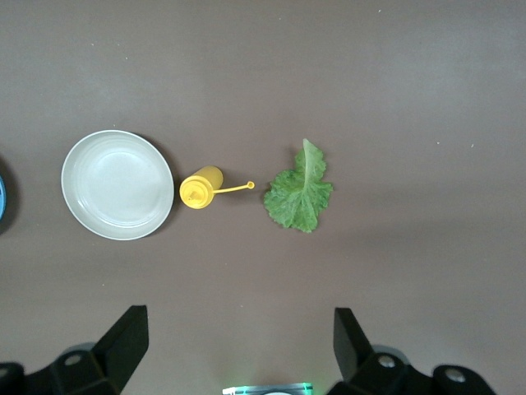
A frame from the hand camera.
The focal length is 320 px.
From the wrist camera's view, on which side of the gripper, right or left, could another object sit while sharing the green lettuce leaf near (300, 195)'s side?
right

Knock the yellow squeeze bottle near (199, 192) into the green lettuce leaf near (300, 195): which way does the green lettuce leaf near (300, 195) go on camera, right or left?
right

